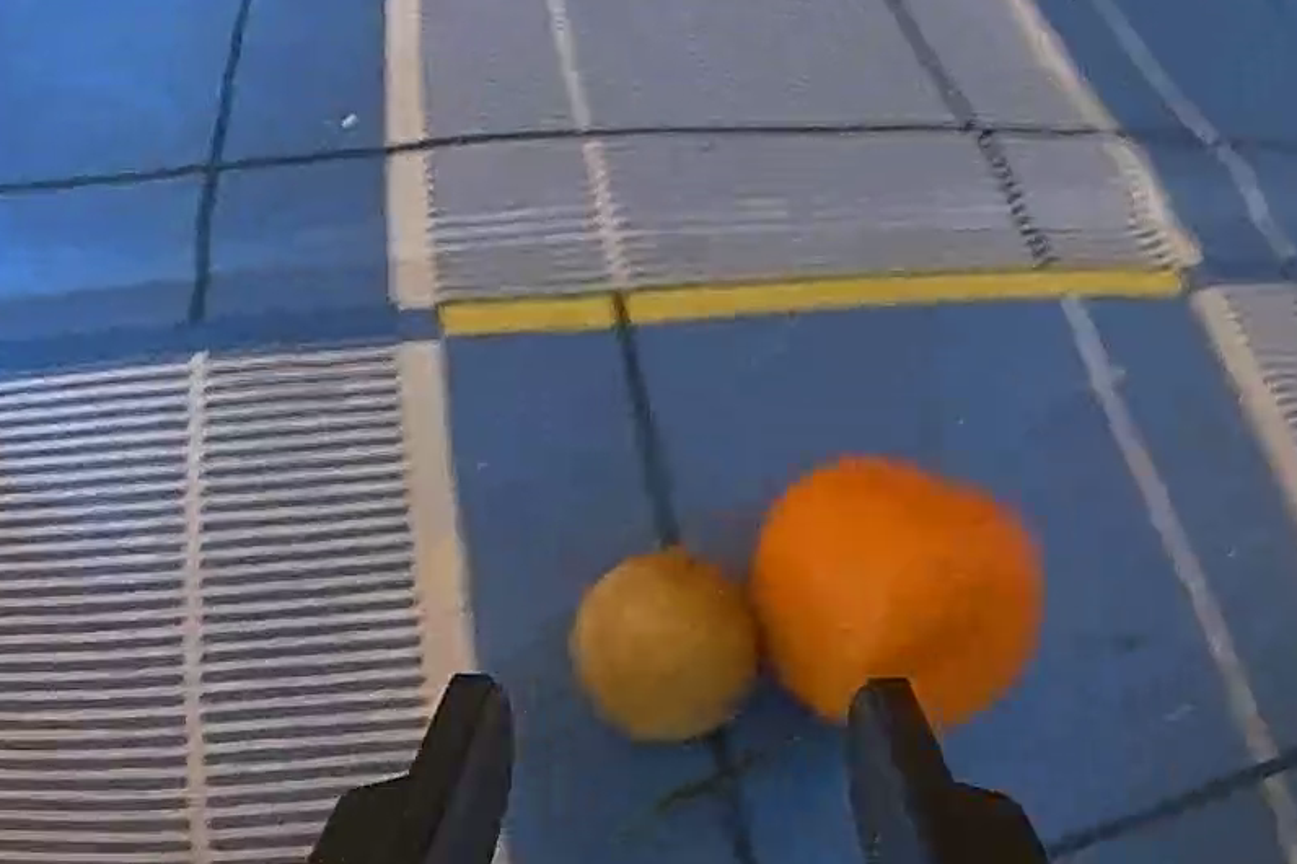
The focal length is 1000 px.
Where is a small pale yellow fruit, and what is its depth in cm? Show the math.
Location: (660, 630)
Edge pixels: (614, 567), (719, 724)
Size in the image = √((719 − 614)² + (724 − 567)²) = 189 px
Actual size ≈ 2.6 cm
Depth = focal length × actual size ÷ size in the image = 1000 × 2.6 ÷ 189 = 13.8 cm
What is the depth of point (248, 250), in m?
0.180
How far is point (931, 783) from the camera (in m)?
0.094
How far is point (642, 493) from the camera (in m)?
0.166
